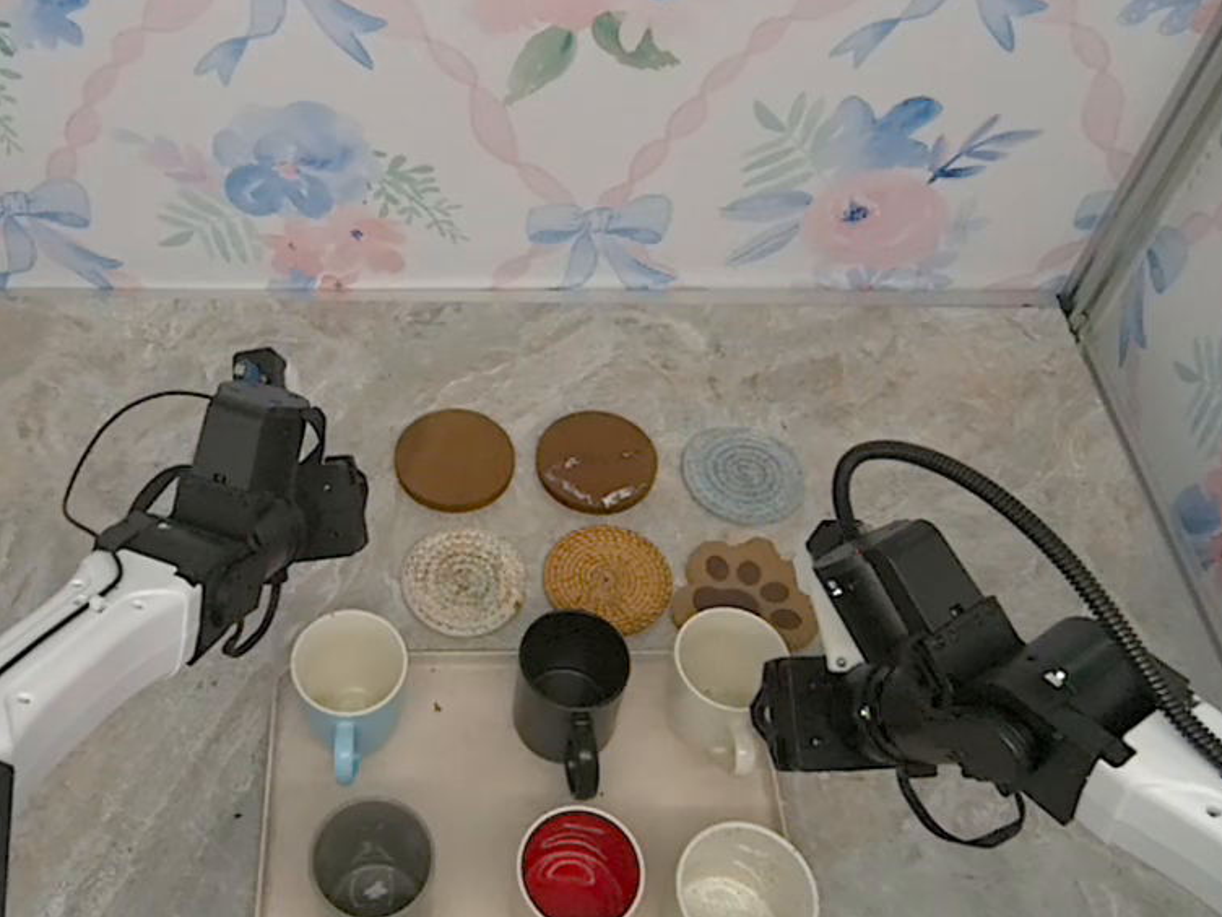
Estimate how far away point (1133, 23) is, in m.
1.028
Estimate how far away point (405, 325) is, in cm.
121.1
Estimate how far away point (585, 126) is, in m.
1.117
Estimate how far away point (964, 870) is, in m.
0.875
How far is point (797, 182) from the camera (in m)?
1.164
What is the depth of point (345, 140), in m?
1.124
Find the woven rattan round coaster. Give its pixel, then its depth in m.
(616, 573), 1.027 m
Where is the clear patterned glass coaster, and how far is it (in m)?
(465, 581), 1.013 m
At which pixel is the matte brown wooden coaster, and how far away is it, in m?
(454, 460), 1.104 m
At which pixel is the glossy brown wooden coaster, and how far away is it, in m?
(597, 464), 1.096 m
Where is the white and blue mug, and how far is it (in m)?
(350, 667), 0.879 m
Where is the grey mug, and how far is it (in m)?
(369, 867), 0.853 m
